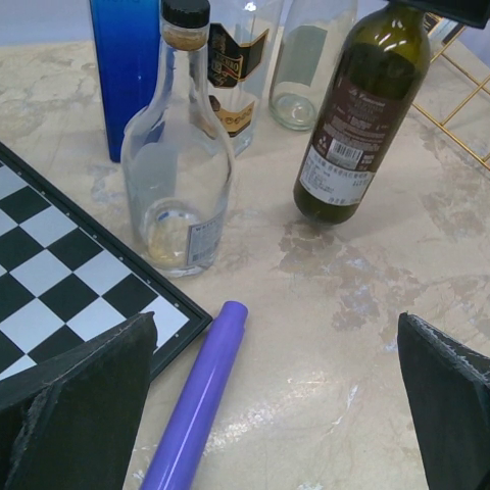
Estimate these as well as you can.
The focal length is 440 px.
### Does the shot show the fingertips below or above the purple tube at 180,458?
above

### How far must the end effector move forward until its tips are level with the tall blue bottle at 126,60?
31.8 cm

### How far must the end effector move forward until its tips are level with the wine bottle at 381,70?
24.5 cm

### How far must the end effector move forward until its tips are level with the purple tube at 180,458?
1.6 cm

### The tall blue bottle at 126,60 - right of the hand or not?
no

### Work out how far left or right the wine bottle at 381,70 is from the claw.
7.1 cm right

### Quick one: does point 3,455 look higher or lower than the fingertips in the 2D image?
lower

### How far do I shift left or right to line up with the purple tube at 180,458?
7.9 cm left

